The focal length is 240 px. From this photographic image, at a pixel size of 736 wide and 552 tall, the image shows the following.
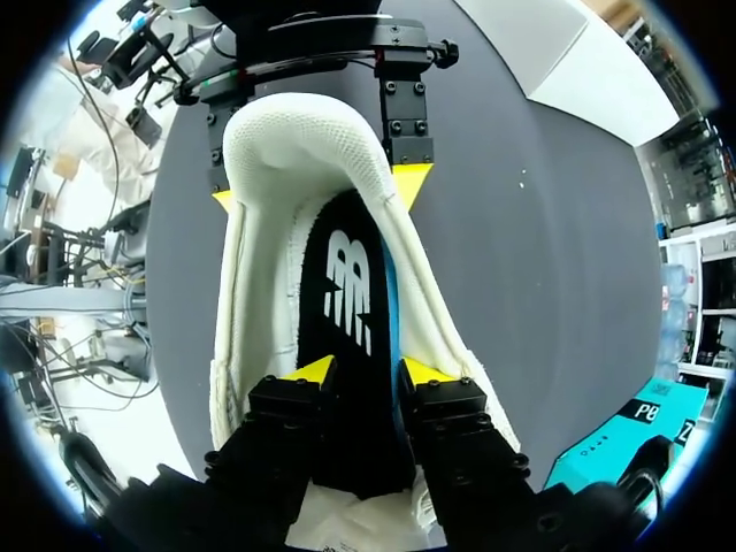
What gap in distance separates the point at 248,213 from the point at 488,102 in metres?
0.234

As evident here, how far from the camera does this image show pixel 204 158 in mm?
167

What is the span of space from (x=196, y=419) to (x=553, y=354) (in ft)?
1.074

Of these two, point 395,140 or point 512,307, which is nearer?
point 395,140

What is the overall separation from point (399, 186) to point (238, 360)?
10.6cm

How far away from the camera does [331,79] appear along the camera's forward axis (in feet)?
0.571

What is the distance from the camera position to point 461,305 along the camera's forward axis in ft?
0.525

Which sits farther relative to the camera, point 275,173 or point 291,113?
point 275,173

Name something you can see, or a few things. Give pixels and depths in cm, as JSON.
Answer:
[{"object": "insole", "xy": [351, 334], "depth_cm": 11.7}]

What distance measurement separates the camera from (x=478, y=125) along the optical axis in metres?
0.172

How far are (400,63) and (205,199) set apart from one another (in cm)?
17.7

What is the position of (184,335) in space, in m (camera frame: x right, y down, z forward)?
(-0.156, 0.054, 0.156)

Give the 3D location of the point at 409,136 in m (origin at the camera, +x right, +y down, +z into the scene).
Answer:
(0.019, -0.063, 0.101)

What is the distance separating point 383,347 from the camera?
0.364ft

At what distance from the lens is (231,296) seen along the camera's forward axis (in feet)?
0.265

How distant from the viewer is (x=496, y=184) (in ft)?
0.549

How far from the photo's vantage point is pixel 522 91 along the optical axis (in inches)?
6.98
